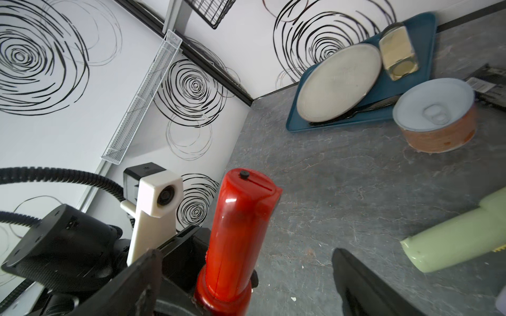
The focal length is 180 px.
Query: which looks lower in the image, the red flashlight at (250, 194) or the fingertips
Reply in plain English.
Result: In the image, the fingertips appear lower than the red flashlight at (250, 194).
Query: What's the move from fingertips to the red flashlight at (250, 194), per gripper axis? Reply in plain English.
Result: Shift 0.1 centimetres right, 2.6 centimetres up and 1.8 centimetres forward.
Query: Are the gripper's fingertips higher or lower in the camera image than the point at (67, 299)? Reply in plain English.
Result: The gripper's fingertips are higher in the camera image.
